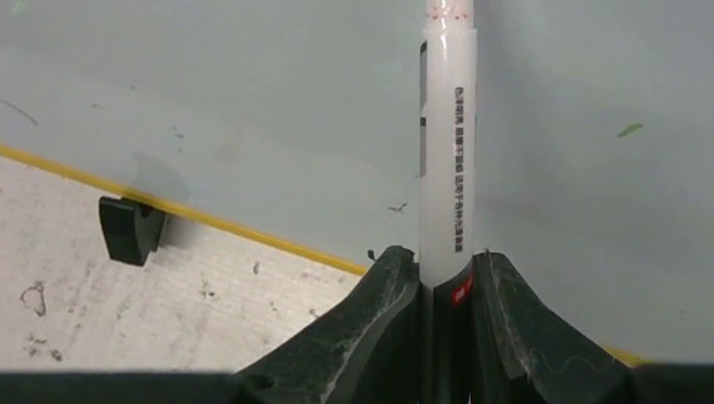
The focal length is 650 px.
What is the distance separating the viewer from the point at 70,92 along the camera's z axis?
212 mm

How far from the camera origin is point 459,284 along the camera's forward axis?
0.119m

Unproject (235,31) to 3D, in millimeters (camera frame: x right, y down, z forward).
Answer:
(-29, -42, 164)

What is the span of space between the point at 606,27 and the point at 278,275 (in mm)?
180

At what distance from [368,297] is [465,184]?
0.027 metres

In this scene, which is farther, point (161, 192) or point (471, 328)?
point (161, 192)

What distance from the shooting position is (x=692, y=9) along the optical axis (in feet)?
0.367

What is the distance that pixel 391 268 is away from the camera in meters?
0.124

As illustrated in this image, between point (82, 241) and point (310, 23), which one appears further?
point (82, 241)

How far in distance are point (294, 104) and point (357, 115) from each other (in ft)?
0.059

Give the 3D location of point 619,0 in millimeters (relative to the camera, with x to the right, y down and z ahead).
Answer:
(50, -39, 116)

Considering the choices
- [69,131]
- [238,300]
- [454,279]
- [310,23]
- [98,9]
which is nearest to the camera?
[454,279]

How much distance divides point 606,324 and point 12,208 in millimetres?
240

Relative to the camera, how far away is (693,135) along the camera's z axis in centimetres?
13.5

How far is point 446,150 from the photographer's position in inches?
4.43

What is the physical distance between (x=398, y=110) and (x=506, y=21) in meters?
0.042

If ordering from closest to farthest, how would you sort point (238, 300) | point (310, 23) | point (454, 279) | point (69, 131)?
point (454, 279)
point (310, 23)
point (69, 131)
point (238, 300)

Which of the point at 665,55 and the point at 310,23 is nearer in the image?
the point at 665,55

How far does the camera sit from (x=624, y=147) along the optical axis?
0.145m

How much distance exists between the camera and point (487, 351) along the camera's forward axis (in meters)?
0.086

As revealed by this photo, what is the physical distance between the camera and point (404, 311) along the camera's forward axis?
0.102m

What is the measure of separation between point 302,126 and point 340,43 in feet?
0.120

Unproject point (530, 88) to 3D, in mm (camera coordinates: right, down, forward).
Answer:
(39, -26, 142)
